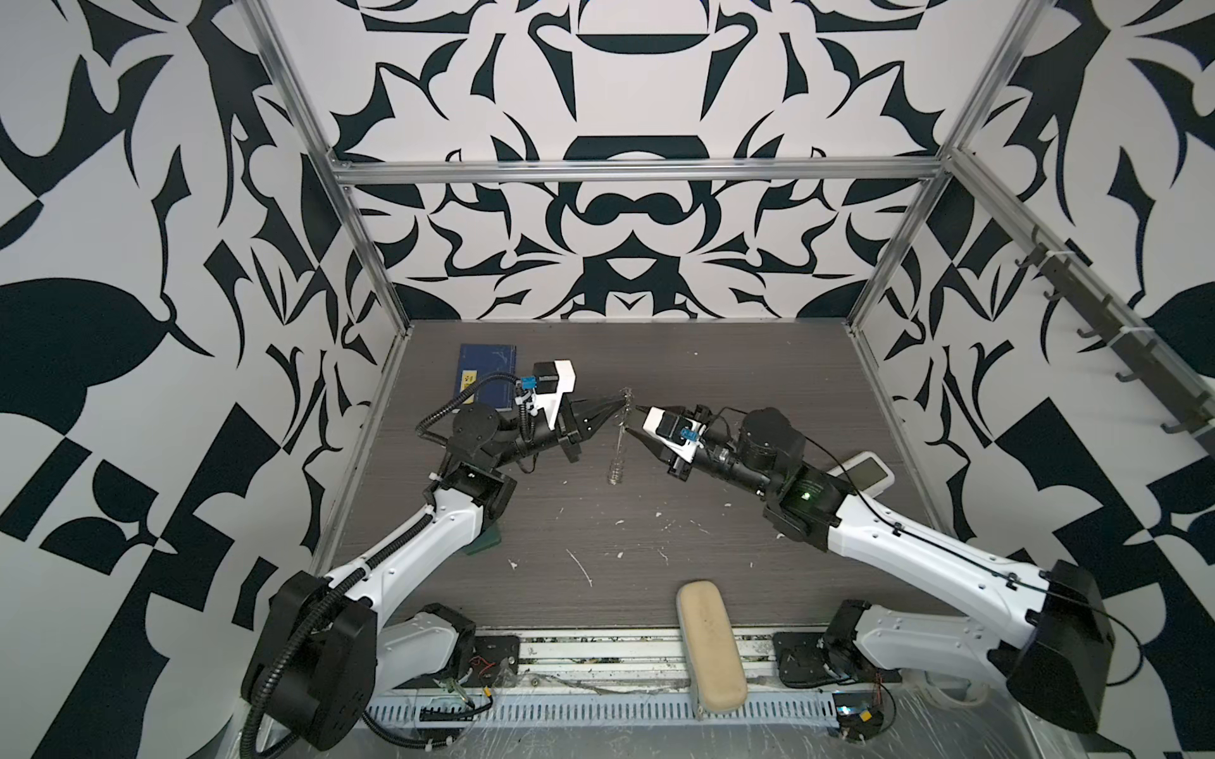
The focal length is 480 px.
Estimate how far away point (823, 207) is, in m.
1.035
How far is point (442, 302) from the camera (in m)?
1.222
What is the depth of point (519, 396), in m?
0.582
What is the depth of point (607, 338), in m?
1.262
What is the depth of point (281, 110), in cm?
82.9
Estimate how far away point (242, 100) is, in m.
0.764
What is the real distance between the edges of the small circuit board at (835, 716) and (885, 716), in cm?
7.1
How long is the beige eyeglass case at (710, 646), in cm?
18.4
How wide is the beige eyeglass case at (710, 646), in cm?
8.1
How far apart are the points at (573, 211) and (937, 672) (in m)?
0.964
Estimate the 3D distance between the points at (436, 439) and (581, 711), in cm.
48.7
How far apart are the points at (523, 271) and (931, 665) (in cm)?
101.6
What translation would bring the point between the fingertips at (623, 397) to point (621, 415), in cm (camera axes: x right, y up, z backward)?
-0.3, -2.6, -0.3
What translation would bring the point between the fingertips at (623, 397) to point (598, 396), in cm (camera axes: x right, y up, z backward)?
-3.5, 0.2, 1.4
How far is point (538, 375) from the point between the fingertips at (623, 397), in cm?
14.6
